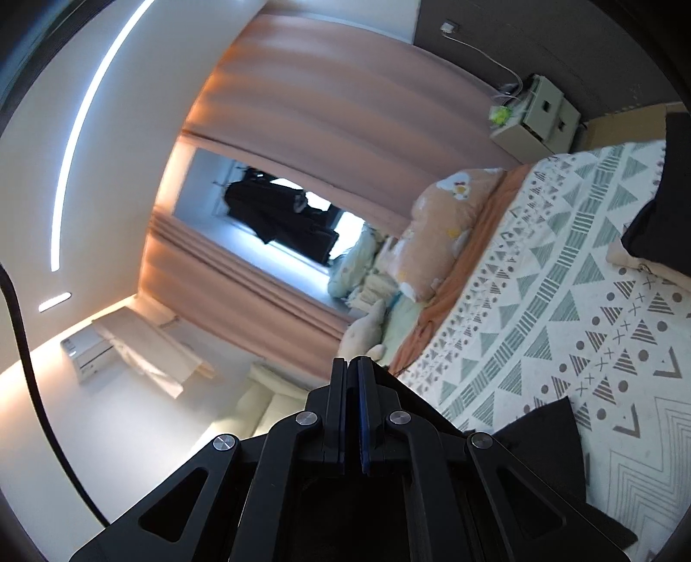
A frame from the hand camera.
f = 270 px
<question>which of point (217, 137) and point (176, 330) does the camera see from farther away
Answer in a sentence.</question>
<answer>I'd go with point (176, 330).</answer>
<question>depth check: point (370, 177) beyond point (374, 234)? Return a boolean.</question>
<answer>false</answer>
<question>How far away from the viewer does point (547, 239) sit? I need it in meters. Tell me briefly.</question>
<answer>Close to 0.46 m.</answer>
